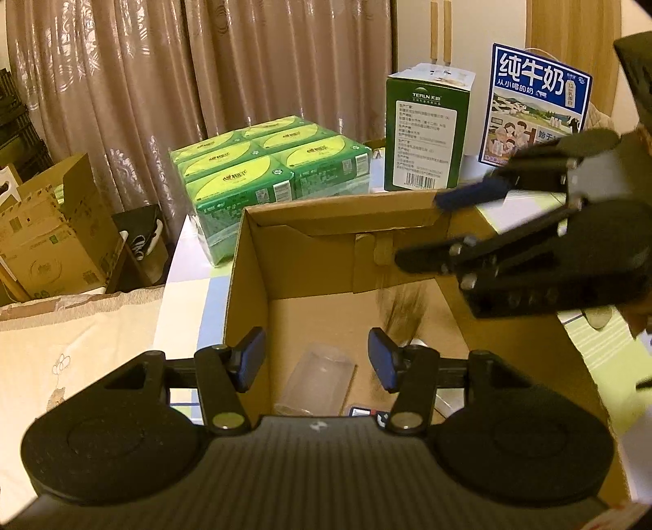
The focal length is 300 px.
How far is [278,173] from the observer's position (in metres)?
0.382

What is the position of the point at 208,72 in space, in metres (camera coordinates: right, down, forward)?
(-0.445, -0.755, 1.001)

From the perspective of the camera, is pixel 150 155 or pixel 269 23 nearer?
pixel 269 23

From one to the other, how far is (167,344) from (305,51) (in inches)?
49.31

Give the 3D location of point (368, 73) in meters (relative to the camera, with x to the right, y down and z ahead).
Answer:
(0.232, -0.868, 1.214)

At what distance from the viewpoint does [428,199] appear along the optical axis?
0.895 feet

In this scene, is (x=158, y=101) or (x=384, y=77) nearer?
(x=158, y=101)

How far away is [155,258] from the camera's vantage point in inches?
49.61

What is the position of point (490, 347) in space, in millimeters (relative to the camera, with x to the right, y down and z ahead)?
(159, 82, 242)

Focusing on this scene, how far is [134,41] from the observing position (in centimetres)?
86.7

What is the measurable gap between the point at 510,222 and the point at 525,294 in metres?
0.425

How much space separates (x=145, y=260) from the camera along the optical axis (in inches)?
46.94

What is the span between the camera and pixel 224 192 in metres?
0.352

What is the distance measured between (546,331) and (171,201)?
5.222 ft

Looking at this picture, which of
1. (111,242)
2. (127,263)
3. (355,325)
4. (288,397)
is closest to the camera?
(288,397)

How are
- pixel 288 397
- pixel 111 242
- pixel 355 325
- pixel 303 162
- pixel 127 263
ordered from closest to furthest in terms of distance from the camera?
pixel 288 397
pixel 355 325
pixel 303 162
pixel 111 242
pixel 127 263

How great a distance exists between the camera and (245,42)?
1017mm

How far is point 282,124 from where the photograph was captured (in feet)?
1.748

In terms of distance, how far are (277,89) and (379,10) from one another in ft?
1.969

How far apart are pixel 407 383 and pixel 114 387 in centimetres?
8.4

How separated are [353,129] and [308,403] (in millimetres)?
1356

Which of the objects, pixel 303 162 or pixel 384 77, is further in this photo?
pixel 384 77

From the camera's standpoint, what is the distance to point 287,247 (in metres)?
0.298
